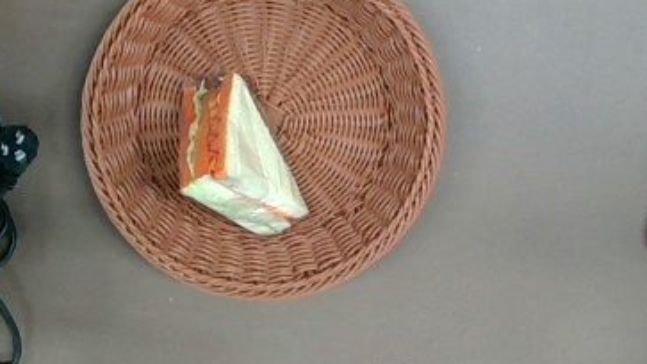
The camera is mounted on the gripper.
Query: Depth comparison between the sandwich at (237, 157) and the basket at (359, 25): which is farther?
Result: The basket lies farther out.
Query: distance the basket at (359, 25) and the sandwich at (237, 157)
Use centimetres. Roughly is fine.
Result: ~16cm
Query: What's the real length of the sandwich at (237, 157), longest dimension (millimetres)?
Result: That's around 138mm.
